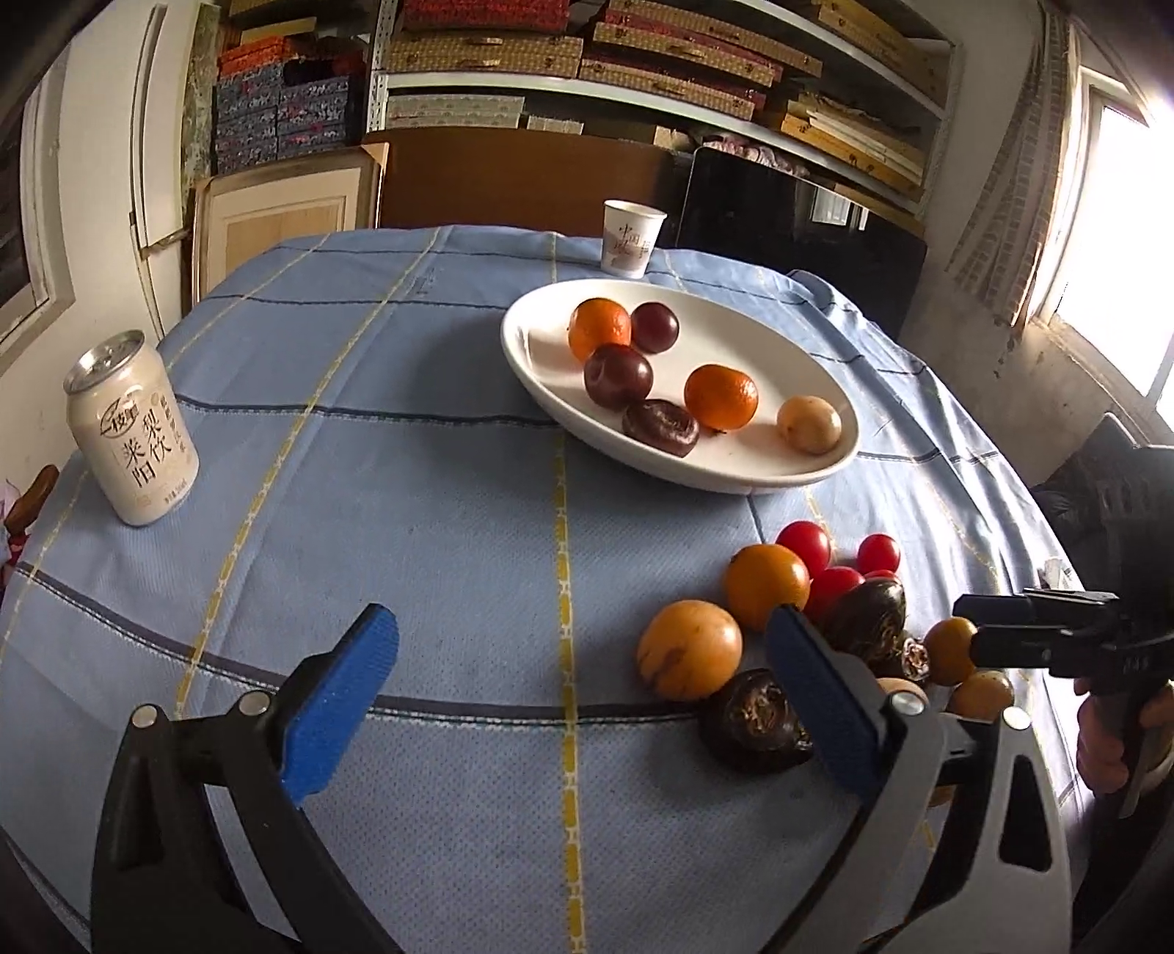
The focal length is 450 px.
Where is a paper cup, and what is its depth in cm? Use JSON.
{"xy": [629, 223], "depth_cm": 43.8}
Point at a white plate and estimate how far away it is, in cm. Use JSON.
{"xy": [752, 459], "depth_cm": 26.1}
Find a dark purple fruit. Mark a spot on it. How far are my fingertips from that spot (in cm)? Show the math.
Where the fingertips would meet: pixel (579, 601), depth ≈ 13.1 cm
Dark purple fruit: pixel (617, 376), depth ≈ 24.6 cm
Forward = object depth - fingertip depth = 24.6 - 13.1 = 11.5 cm
Right of the fingertips ≈ 2.1 cm
Down from the fingertips ≈ -9.4 cm
Straight-line distance = √(forward² + right² + down²) = √(11.5² + 2.1² + (-9.4)²) = 15.0 cm
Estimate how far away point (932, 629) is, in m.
0.17
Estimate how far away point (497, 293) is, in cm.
39.6
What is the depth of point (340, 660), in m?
0.08
